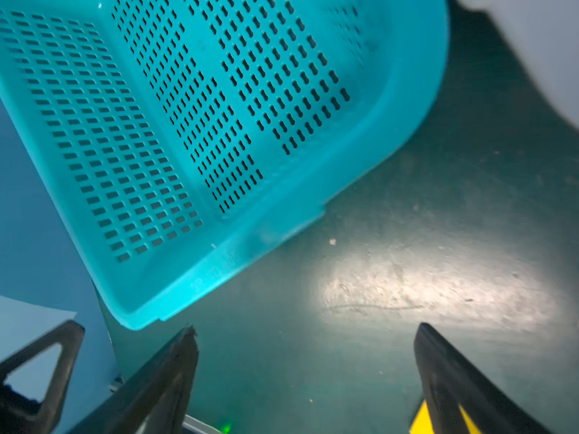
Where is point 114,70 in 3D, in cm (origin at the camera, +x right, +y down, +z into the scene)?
(-17.9, -14.1, 25.0)

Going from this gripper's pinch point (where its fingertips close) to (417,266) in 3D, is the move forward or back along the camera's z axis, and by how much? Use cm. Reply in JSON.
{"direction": "forward", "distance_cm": 8.2}

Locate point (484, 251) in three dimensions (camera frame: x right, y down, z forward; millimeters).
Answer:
(128, 21, 155)

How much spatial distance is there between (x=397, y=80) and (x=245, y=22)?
0.563 ft

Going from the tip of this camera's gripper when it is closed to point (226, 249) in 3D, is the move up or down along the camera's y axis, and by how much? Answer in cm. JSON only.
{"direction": "up", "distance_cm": 3.1}

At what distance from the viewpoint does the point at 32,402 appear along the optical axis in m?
0.195

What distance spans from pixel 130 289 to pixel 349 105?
20.7 centimetres

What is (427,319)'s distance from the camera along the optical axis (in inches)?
7.24

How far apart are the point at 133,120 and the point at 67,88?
0.173ft

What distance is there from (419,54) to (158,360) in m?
0.115

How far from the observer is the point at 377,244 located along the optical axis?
0.620 ft

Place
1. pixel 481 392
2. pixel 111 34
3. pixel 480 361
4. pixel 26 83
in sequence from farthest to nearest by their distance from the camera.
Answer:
pixel 111 34 → pixel 26 83 → pixel 480 361 → pixel 481 392

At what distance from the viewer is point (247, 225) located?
111mm

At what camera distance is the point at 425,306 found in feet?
0.600

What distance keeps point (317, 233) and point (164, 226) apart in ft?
0.459

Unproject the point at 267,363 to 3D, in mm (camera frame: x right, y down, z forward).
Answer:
(-24, 155, 284)

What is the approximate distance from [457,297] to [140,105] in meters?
0.329

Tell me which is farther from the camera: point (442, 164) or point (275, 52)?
point (275, 52)

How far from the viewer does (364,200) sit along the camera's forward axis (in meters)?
0.186

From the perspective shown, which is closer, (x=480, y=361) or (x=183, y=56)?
(x=480, y=361)

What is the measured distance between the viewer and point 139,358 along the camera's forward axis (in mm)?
443

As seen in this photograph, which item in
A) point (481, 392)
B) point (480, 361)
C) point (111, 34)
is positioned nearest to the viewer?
point (481, 392)

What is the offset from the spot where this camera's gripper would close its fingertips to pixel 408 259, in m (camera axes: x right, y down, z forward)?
(0.087, -0.016, 0.084)

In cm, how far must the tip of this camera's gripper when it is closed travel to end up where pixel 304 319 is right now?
15.4

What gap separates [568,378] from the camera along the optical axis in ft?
0.492

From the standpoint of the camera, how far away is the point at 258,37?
0.186m
